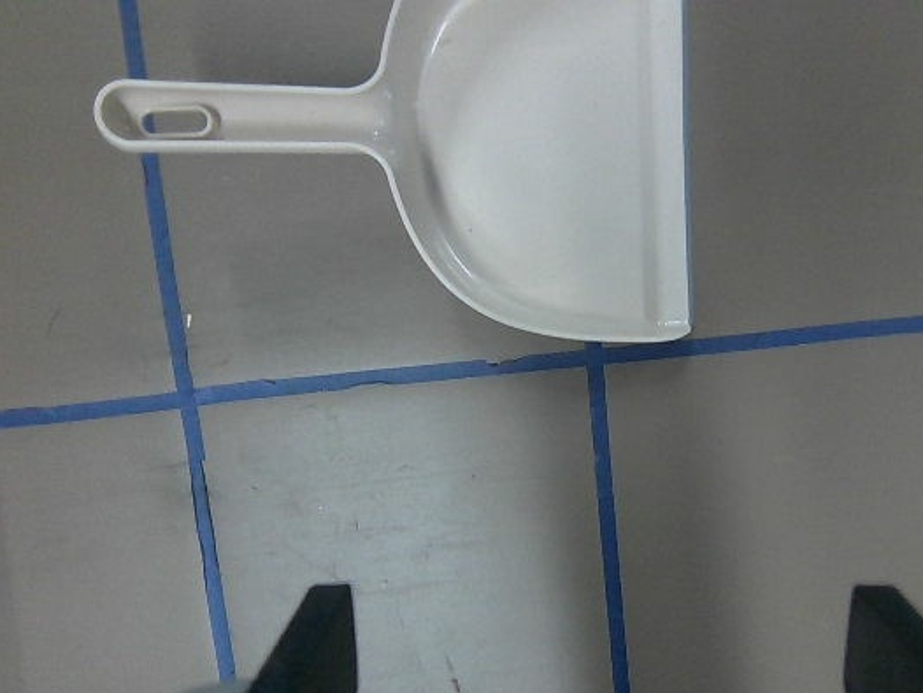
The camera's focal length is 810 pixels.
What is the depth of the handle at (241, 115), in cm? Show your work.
Real size ≈ 3.4 cm
Endpoints: (241, 152), (242, 85)
Apparent size = sqrt((242 - 241)^2 + (152 - 85)^2) = 67 px
Depth = focal length * real size / apparent size = 810 * 3.4 / 67 = 41.1 cm
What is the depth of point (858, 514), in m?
0.492
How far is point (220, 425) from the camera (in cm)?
48.2
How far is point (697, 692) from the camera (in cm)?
49.5
